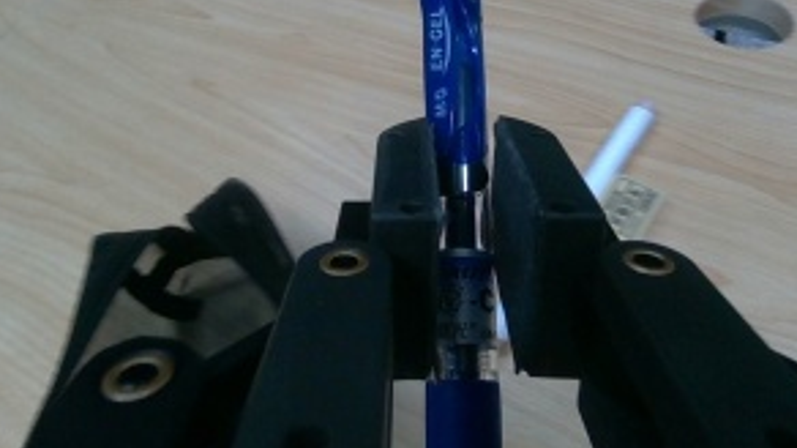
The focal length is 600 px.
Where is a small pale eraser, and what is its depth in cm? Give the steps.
Position in the image: (634, 200)
Edge pixels: (609, 199), (650, 220)
Span in the image = √((650 − 609)² + (220 − 199)²) = 46 px
Real span ≈ 1.8 cm
Distance = focal length × real span ÷ span in the image = 600 × 1.8 ÷ 46 = 23.5 cm
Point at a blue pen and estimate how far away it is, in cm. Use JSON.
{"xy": [462, 408], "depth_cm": 8.9}
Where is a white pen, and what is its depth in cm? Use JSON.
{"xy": [626, 137], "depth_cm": 27.8}
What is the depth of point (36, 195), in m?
0.329
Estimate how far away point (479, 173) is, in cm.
10.3
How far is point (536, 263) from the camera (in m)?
0.076
